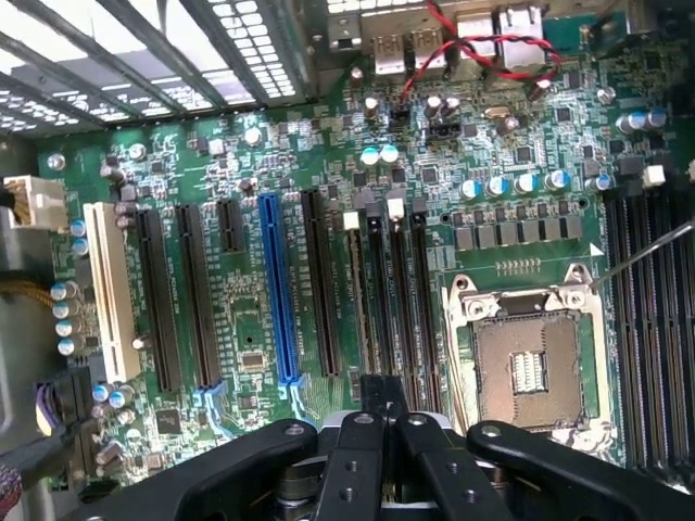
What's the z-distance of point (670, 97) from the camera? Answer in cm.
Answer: approximately 20.1 centimeters
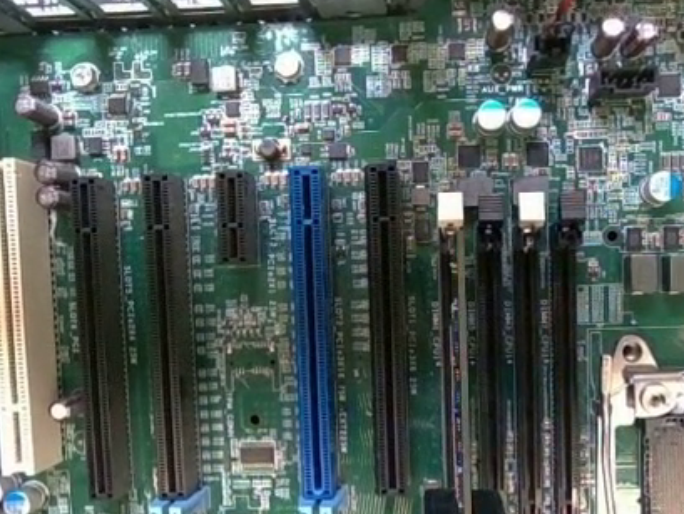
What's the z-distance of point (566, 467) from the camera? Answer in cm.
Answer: approximately 17.3 centimeters
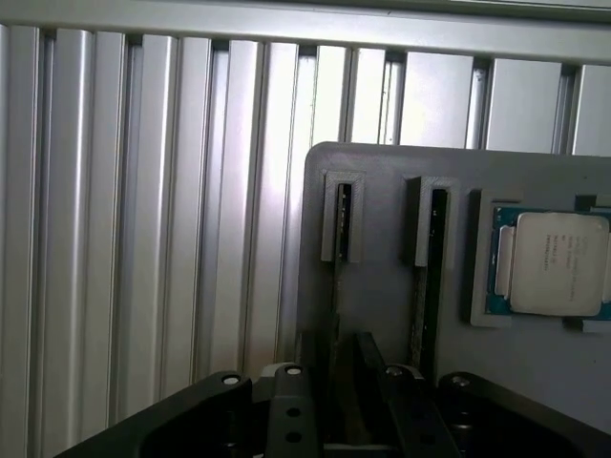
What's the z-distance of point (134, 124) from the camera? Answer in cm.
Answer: approximately 17.6 centimeters
